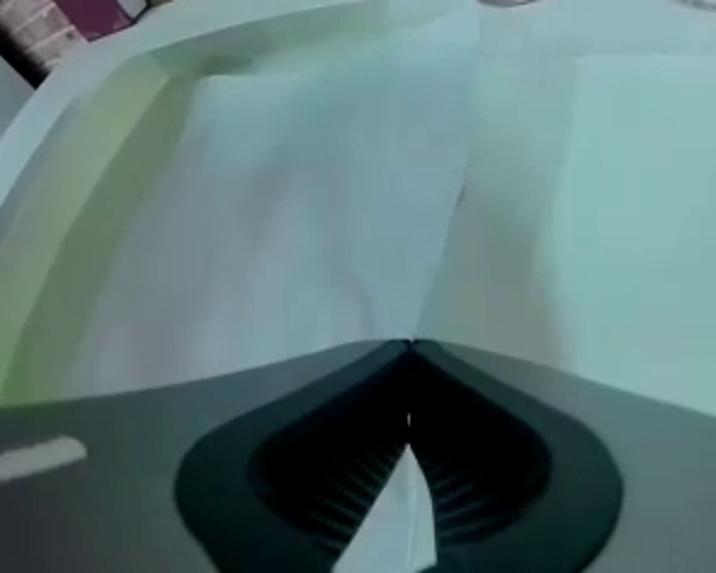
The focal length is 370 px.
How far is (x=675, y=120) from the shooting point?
0.377ft

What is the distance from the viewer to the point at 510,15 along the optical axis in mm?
163

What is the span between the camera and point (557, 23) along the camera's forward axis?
150 mm

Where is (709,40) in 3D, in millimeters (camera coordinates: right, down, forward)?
(188, -117, 110)

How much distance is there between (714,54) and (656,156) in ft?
0.276

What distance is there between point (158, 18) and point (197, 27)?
12.2cm

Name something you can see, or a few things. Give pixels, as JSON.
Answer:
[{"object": "sheet", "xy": [309, 229]}]

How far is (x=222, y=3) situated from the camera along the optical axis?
313mm

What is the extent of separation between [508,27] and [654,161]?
0.382 ft

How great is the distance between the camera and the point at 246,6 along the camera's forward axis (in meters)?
0.290

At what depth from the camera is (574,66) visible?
141 mm

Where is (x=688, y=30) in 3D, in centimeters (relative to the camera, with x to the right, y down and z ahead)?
(18.0, -12.6, 11.6)

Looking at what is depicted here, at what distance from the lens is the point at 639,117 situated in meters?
0.122

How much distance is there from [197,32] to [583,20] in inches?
14.11

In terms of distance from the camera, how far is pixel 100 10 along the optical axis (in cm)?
36.7
